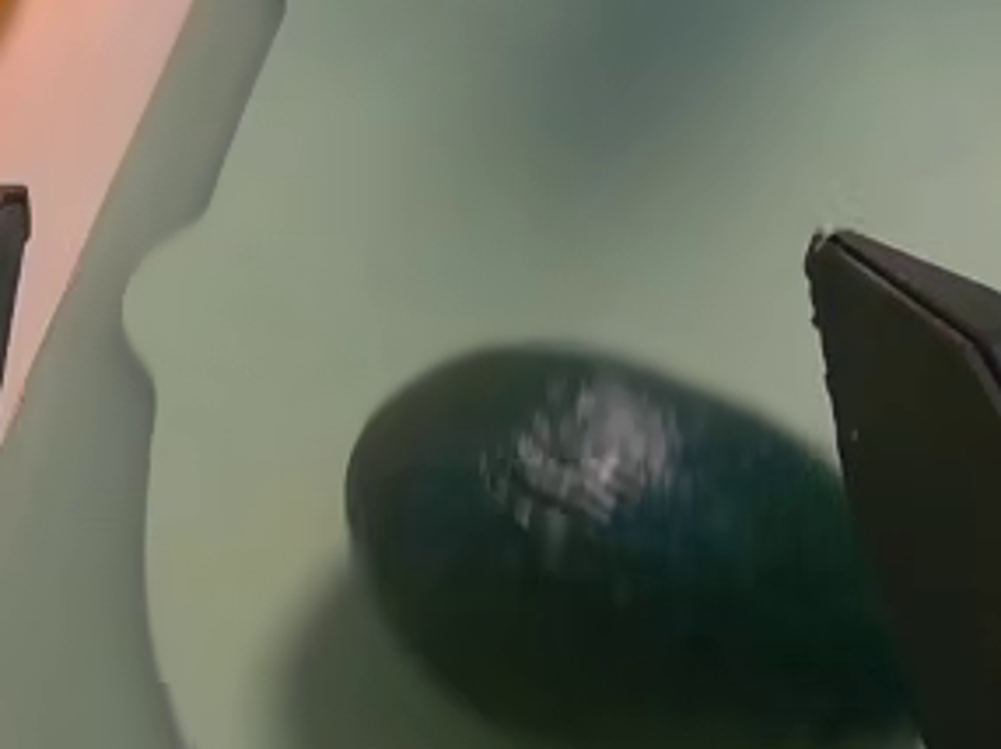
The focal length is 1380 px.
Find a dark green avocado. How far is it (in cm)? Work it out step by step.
Position in the image: (596, 544)
Opposite edges: (610, 362), (635, 746)
Span in the image = sqrt((635 - 610)^2 + (746 - 362)^2) = 385 px
True span ≈ 5.2 cm
Distance = focal length * true span / span in the image = 1380 * 5.2 / 385 = 18.6 cm
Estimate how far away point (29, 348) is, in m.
0.272
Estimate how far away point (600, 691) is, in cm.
18.3
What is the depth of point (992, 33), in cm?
28.5
